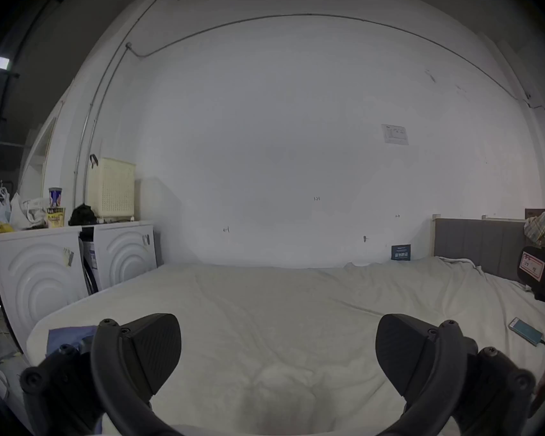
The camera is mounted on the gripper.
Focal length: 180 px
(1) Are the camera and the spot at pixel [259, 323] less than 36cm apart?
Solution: No.
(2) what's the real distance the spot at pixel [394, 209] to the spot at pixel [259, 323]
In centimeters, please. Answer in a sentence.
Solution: The distance from the spot at pixel [394, 209] to the spot at pixel [259, 323] is 117.9cm.
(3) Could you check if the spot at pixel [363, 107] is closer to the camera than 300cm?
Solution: Yes.
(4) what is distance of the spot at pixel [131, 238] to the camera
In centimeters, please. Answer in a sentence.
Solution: The distance from the camera to the spot at pixel [131, 238] comes out to 99.1cm.
